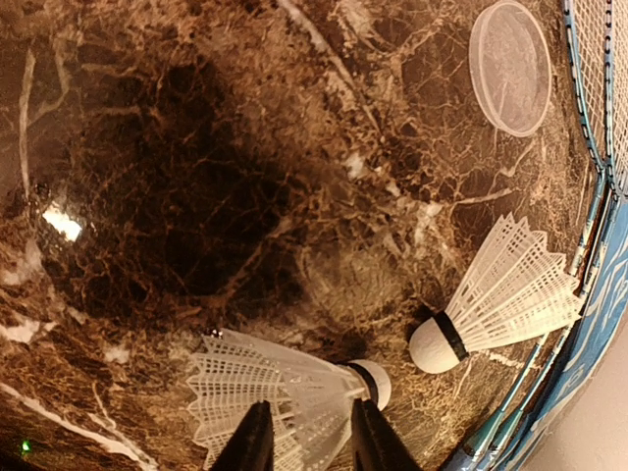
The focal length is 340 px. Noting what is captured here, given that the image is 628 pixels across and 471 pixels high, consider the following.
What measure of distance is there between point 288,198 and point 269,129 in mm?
23

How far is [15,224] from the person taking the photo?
0.240 feet

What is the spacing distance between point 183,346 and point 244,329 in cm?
2.3

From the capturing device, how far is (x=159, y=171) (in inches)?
3.46

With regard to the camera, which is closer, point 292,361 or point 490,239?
point 292,361

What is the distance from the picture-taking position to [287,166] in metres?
0.10

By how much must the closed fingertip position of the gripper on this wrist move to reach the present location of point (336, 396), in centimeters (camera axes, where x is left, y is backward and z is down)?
(-0.8, -1.1, -0.1)

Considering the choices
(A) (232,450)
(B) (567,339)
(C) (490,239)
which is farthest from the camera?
(B) (567,339)

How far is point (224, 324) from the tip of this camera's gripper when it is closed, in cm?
4.3

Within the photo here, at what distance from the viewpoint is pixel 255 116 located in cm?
9.4

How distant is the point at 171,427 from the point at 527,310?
157mm

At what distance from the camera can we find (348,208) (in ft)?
0.38

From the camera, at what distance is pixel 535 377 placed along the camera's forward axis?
0.28 meters

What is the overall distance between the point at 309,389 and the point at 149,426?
7.1cm

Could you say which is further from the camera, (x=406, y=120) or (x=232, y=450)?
(x=406, y=120)

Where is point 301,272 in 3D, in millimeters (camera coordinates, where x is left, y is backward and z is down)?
(1, -118, 12)

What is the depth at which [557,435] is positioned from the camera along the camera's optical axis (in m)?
0.60

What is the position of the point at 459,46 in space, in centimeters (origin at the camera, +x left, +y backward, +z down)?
(-6.3, -11.4, -7.8)

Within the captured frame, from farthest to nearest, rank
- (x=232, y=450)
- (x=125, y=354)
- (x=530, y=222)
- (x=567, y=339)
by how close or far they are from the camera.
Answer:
(x=567, y=339) → (x=530, y=222) → (x=125, y=354) → (x=232, y=450)

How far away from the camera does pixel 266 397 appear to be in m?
0.11

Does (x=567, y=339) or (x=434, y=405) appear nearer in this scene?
(x=434, y=405)

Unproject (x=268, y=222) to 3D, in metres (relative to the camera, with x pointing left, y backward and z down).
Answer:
(0.012, -0.106, -0.005)

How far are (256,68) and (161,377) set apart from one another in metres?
0.11

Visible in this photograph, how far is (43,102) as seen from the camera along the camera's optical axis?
67 millimetres

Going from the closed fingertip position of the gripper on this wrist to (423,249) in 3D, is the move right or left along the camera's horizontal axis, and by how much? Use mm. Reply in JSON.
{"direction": "right", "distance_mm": 48}

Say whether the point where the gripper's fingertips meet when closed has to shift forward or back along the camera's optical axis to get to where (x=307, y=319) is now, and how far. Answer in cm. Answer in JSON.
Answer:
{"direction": "forward", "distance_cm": 3.3}
